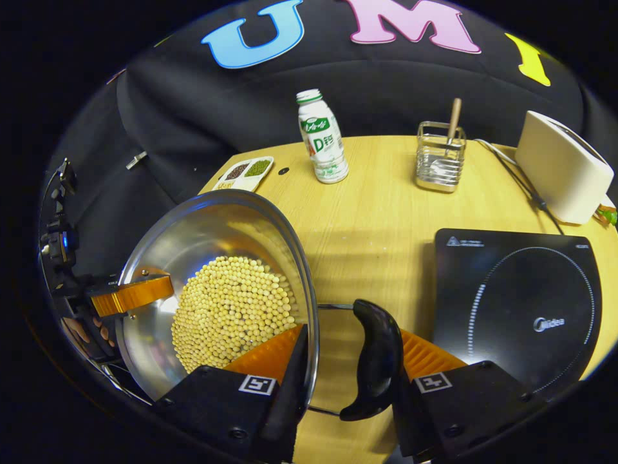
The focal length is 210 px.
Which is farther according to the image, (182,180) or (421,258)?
(182,180)

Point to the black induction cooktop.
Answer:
(521,310)

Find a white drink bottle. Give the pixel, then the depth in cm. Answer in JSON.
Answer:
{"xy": [322, 138], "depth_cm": 30.9}

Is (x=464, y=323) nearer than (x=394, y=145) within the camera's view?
Yes

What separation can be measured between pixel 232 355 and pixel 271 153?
583 mm

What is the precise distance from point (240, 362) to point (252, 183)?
1.406ft

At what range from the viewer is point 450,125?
25.0cm

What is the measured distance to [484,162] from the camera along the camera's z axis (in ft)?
0.974

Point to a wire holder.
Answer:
[441,158]

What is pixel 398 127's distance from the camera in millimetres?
525

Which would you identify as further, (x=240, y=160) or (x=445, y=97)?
(x=240, y=160)

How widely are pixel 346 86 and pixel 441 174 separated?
17.08 inches

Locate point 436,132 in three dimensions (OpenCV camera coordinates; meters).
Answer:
(0.388, -0.369, 0.490)

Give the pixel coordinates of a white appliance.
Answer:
[563,167]

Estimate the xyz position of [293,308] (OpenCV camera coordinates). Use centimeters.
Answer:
(-1.6, 8.2, 18.5)

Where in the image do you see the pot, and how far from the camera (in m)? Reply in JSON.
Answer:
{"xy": [199, 232], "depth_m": 0.236}

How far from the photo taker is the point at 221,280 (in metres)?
0.233

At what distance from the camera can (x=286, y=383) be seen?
0.067 m

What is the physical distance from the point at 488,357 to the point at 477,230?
16.0 cm

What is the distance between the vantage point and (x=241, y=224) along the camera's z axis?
0.211 m

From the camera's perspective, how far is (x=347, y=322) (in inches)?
8.48

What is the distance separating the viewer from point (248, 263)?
0.233 meters
